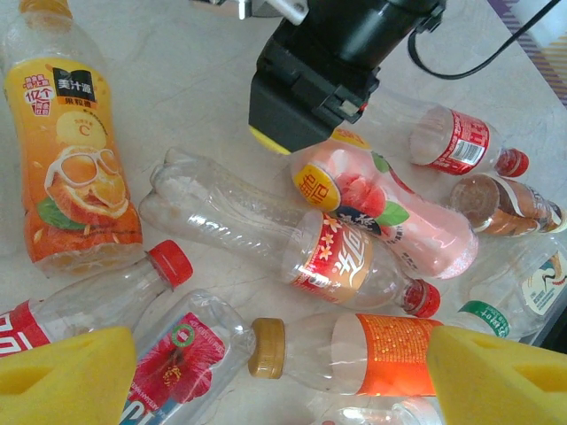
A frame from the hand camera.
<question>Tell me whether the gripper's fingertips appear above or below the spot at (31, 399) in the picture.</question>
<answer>Above.</answer>
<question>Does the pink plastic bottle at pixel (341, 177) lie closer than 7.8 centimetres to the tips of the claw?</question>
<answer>No.</answer>
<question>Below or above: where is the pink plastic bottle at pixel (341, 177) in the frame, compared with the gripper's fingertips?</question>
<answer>Above.</answer>
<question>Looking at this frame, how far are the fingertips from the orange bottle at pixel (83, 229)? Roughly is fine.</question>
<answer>15 centimetres.</answer>
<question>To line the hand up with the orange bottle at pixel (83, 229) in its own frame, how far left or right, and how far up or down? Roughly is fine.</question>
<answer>11 centimetres left; 2 centimetres down.</answer>
